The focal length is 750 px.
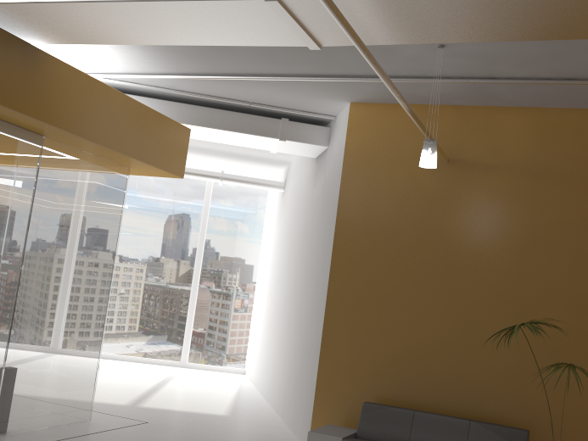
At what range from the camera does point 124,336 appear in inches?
670

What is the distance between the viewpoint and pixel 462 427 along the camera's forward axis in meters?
8.46

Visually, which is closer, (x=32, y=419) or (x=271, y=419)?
(x=32, y=419)

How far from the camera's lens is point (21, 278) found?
8.24 meters

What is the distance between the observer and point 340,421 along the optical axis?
9352 millimetres

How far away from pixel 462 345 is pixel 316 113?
3.86m

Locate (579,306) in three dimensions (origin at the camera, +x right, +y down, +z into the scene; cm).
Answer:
(324, 98, 857)

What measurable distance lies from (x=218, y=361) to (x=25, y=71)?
11.1 metres

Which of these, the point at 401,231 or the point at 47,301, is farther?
the point at 401,231

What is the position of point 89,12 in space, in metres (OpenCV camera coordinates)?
(-1.74, -1.77, 6.38)

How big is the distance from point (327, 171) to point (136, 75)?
2989 millimetres

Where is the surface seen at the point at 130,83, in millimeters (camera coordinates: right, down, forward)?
(-2251, -1885, 10317)

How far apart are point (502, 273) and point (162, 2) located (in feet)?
17.0

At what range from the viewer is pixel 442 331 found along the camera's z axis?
907 centimetres

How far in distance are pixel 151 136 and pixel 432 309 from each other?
4100 mm

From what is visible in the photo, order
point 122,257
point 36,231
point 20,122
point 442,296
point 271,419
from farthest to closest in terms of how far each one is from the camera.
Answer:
point 122,257 > point 271,419 > point 442,296 > point 36,231 > point 20,122

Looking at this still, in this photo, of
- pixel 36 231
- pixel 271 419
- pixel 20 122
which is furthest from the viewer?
pixel 271 419

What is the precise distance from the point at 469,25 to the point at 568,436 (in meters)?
5.08

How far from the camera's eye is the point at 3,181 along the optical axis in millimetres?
7871

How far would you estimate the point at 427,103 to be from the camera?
9.51 meters

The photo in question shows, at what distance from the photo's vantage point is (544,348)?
8.64 meters

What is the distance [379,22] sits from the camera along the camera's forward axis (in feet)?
18.9

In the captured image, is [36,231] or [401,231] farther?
[401,231]
